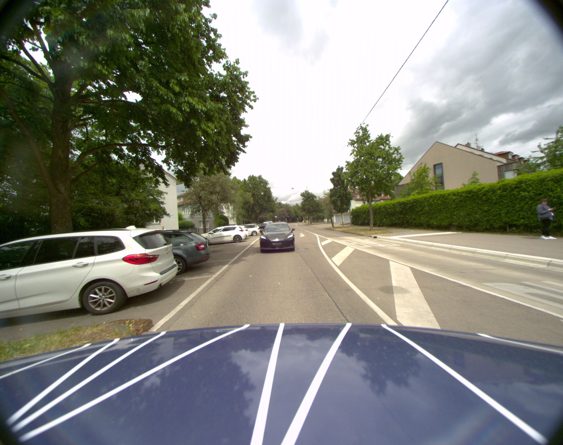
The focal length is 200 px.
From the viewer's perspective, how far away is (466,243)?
9.33 m

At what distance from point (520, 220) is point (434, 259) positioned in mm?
6837

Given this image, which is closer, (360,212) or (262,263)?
(262,263)

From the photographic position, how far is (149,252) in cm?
416

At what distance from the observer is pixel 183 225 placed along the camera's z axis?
38132 millimetres

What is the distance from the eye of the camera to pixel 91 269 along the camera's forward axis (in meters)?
3.63

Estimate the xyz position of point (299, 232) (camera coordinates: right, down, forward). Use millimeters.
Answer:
(2162, 1034, 25399)

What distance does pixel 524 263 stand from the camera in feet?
19.2

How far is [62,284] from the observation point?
11.5 feet

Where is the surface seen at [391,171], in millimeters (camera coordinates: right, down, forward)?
(9052, -4428, 16460)

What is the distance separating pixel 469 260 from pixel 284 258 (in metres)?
6.83

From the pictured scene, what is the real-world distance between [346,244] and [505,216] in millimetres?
8253

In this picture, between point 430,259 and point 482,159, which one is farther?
point 482,159

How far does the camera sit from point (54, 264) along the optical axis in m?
3.78

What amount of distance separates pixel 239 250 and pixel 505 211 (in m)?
14.8

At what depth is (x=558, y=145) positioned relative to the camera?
1463 cm

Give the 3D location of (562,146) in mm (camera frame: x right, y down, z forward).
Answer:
(20893, -5835, 14747)

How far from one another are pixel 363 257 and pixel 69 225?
11.4 metres

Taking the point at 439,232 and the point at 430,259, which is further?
the point at 439,232

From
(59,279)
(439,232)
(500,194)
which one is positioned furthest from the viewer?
(439,232)

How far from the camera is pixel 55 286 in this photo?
11.4ft

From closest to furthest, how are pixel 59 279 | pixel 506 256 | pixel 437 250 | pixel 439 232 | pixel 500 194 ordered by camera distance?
pixel 59 279 → pixel 506 256 → pixel 437 250 → pixel 500 194 → pixel 439 232

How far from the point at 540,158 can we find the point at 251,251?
24.1m
